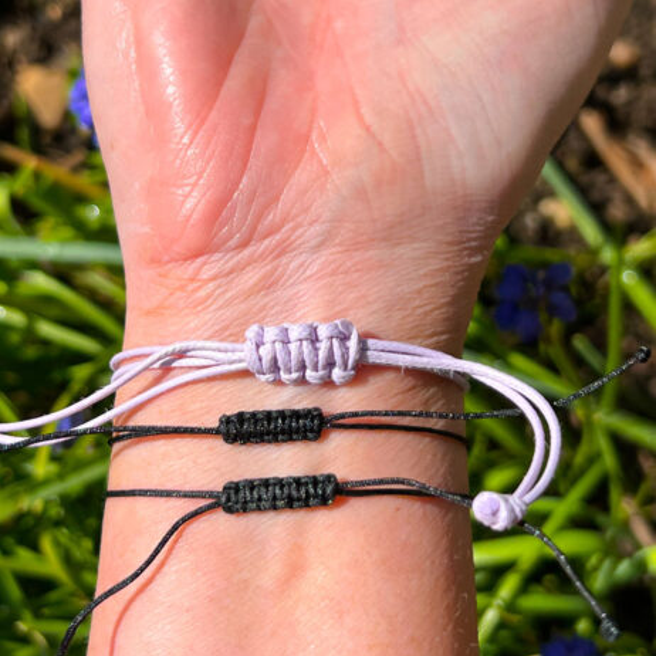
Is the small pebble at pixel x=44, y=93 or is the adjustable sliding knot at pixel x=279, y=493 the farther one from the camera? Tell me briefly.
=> Probably the small pebble.
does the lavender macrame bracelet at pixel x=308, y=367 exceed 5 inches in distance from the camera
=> Yes.
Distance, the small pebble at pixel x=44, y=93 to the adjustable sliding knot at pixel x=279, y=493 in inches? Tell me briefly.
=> Straight line: 7.8 inches.
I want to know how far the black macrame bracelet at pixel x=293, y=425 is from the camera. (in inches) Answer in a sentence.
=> It's about 9.1 inches away.
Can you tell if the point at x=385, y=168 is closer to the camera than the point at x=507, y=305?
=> Yes.
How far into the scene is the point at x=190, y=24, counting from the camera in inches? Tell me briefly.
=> Close to 9.7 inches.
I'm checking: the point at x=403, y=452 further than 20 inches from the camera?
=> No.
